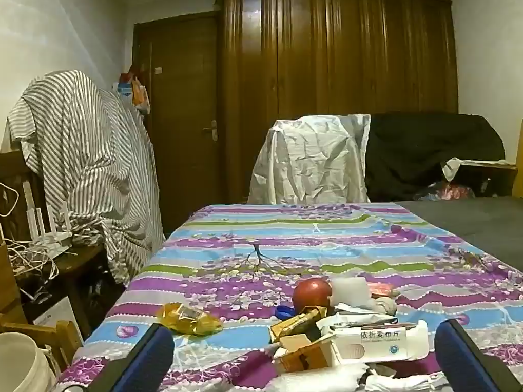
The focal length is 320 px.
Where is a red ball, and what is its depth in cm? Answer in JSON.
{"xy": [315, 290], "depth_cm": 50.5}
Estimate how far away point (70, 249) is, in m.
1.080
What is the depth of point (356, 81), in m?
2.074
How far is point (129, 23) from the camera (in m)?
2.030
